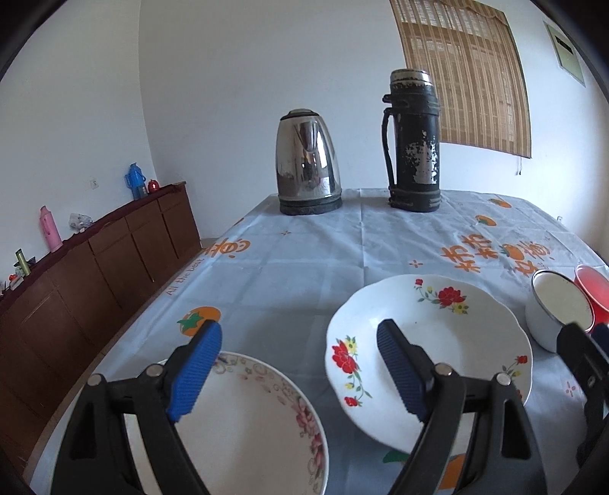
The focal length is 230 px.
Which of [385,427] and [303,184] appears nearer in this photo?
[385,427]

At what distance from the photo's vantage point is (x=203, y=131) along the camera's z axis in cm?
178.7

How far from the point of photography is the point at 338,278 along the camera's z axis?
29.7 centimetres

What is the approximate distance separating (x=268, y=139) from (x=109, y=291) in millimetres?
1754

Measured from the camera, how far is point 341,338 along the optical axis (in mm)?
171

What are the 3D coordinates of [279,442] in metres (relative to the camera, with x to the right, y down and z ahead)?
(-0.012, 0.125, 0.123)

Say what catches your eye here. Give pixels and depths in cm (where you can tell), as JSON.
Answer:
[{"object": "tablecloth", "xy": [289, 266], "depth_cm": 34.0}, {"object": "steel kettle", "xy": [306, 167], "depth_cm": 49.7}, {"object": "black thermos flask", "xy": [412, 140], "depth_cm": 40.5}, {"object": "brown sideboard", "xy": [95, 266]}]

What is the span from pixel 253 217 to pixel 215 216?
1.87 metres

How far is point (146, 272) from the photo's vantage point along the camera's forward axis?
1724mm

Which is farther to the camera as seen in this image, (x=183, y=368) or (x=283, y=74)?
(x=283, y=74)

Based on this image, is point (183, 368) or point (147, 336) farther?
point (147, 336)

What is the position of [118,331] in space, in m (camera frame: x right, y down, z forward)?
(-1.426, 0.562, 1.392)

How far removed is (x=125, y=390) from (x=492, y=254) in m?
0.45

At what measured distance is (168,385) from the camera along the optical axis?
0.205 feet

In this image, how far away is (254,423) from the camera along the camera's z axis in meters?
0.14

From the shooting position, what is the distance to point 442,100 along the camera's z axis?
3.946 ft

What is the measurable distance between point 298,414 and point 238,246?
0.34m

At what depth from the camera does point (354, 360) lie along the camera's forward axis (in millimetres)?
160
